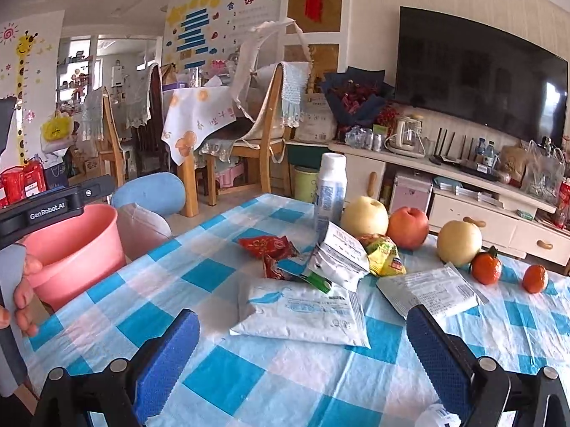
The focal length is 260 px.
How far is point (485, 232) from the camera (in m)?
1.193
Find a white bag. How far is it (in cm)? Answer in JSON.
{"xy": [279, 309], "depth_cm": 25.6}
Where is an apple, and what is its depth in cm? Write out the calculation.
Pixel: (365, 216)
Edge pixels: (341, 218), (387, 213)
Span in the image = sqrt((387 - 341)^2 + (218 - 213)^2) = 46 px
True span ≈ 7.4 cm
Depth = focal length * true span / span in the image = 260 * 7.4 / 46 = 41.8 cm
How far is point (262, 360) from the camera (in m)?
0.219
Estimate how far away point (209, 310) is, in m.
0.268
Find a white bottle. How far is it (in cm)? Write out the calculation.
Pixel: (330, 185)
Edge pixels: (316, 194), (344, 197)
Span in the image = sqrt((344 - 316)^2 + (197 - 194)^2) = 28 px
True span ≈ 4.6 cm
Depth = focal length * true span / span in the image = 260 * 4.6 / 28 = 42.7 cm
